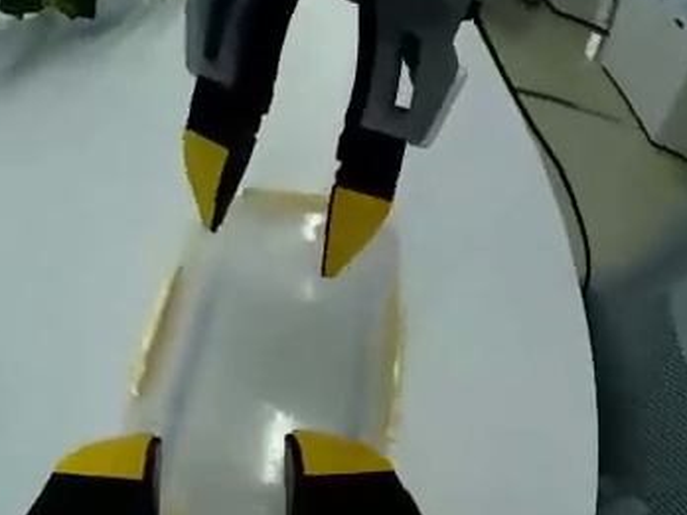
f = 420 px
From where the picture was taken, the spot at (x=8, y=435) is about 7.4 in away.
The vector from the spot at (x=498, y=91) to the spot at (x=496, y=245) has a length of 8.7 in.
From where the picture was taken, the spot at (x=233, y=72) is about 5.2 in away.
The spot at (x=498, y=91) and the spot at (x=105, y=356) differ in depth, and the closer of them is the spot at (x=105, y=356).
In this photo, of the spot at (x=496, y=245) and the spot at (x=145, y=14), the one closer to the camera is the spot at (x=496, y=245).
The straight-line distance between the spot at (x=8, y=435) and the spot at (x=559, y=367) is 14.6 in.
